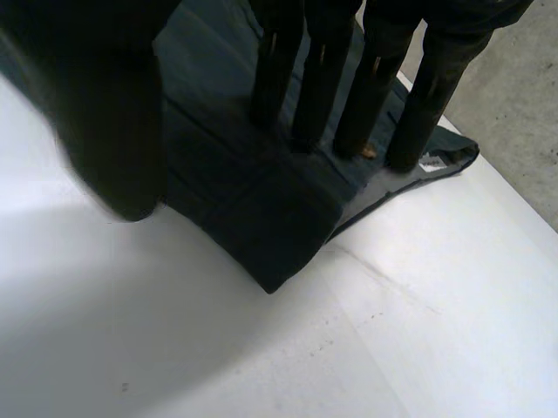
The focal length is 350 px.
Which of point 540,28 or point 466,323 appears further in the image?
point 540,28

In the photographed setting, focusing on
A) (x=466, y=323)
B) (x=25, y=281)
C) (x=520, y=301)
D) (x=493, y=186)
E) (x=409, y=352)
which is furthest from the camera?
(x=493, y=186)

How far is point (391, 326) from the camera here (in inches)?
7.04

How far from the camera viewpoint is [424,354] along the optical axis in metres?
0.178

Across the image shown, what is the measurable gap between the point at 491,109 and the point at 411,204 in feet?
1.386

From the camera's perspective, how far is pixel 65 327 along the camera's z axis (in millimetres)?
107

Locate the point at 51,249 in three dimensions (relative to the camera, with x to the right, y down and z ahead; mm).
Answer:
(-78, 15, 118)

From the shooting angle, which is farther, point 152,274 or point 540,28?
point 540,28

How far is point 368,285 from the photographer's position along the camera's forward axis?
190mm

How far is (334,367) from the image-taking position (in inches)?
5.67

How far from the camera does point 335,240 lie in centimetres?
19.8

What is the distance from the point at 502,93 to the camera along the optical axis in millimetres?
565

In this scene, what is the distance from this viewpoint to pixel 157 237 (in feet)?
0.460

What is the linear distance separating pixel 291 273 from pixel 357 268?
0.156 feet

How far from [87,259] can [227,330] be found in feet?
0.187

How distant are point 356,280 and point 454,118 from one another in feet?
1.823

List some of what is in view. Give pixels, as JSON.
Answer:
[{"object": "shorts", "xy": [262, 219]}]

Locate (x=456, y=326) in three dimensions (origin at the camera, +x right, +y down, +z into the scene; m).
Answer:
(0.111, 0.074, 0.209)
